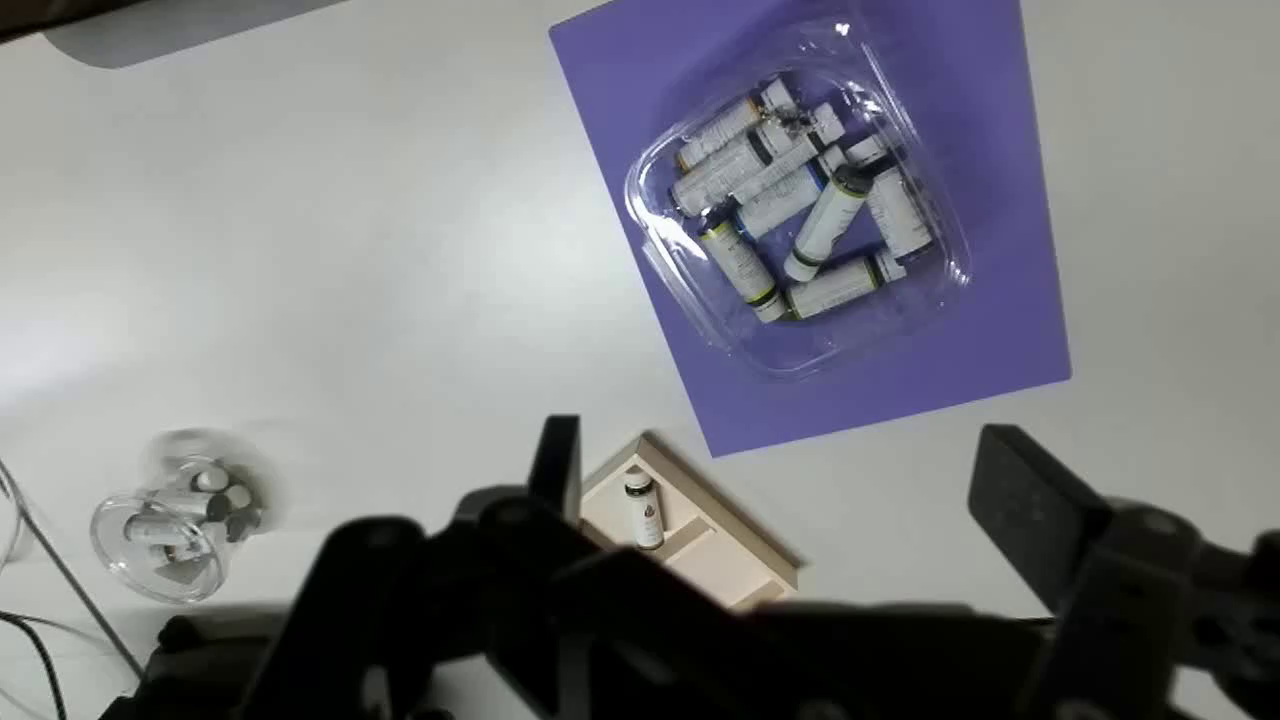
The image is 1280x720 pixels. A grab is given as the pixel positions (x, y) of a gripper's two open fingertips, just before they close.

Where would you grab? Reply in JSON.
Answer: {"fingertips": [[664, 554], [733, 503]]}

